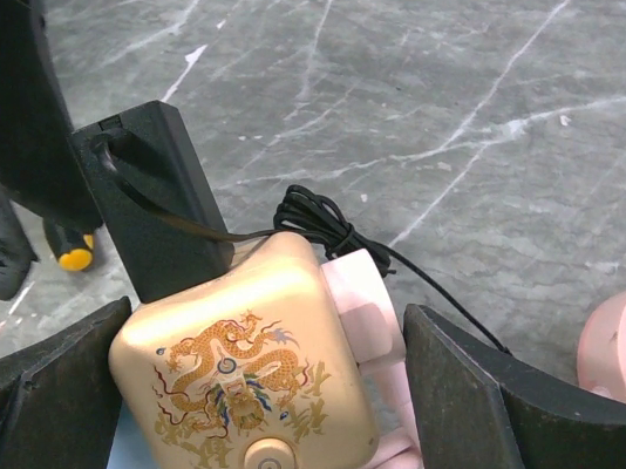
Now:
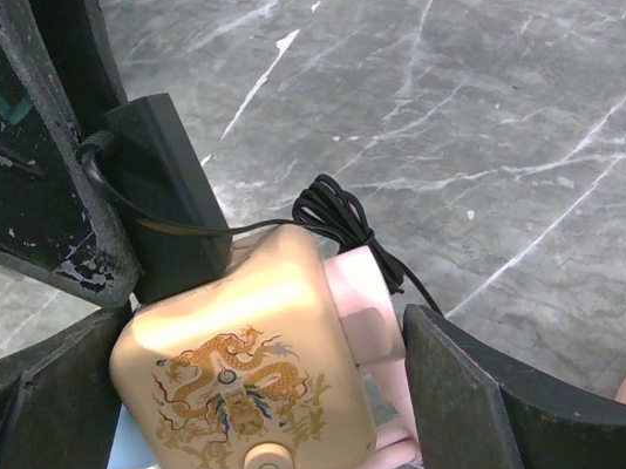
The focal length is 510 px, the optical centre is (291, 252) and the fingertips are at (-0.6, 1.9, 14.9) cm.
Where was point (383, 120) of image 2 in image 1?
[285, 120]
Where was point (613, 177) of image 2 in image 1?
[483, 160]
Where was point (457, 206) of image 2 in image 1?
[352, 191]
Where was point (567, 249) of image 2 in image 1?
[448, 221]
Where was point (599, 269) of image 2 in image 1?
[475, 236]
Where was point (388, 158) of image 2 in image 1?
[290, 153]
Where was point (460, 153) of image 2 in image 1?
[353, 145]
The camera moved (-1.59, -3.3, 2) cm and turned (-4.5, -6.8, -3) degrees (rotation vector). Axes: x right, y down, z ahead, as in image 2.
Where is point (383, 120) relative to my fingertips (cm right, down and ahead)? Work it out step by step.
In image 1: (285, 120)
Lens distortion: small
With the camera's turn undone = (285, 120) rotated by (4.5, 6.8, 3) degrees = (355, 77)
Shift in y = 77 − 120 = -43 px
Pixels from centre = 77 − 252 = -175 px
Depth = (focal length × move down − pixels from centre × move ahead) ÷ shift = (510 × (-3.3) − (-175) × 2) ÷ (-43) = (-1683 − (-350)) ÷ (-43) = -1333 ÷ (-43) = 31.0 cm
Right of the camera = (x − centre x) × depth ÷ focal length = (383 − 291) × 31.0 ÷ 510 = 5.6 cm
Down from the camera = (y − centre y) × depth ÷ focal length = (120 − 252) × 31.0 ÷ 510 = -8.0 cm
Offset = (right, down, depth) − fingertips = (5.6, -8.0, 31.0) − (-0.6, 1.9, 14.9) = (6.2, -9.9, 16.1) cm
Between the fingers? no
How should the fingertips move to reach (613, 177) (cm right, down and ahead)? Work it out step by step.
In image 1: (483, 160)
Lens distortion: small
With the camera's turn undone = (483, 160) rotated by (4.5, 6.8, 3) degrees = (566, 124)
Shift in y = 124 − 177 = -53 px
Pixels from centre = 124 − 252 = -128 px
Depth = (focal length × move down − pixels from centre × move ahead) ÷ shift = (510 × (-3.3) − (-128) × 2) ÷ (-53) = (-1683 − (-256)) ÷ (-53) = -1427 ÷ (-53) = 26.9 cm
Right of the camera ≈ 17.2 cm
Down from the camera ≈ -4.0 cm
Offset = (right, down, depth) − fingertips = (17.2, -4.0, 26.9) − (-0.6, 1.9, 14.9) = (17.8, -5.9, 12.0) cm
Between the fingers? no
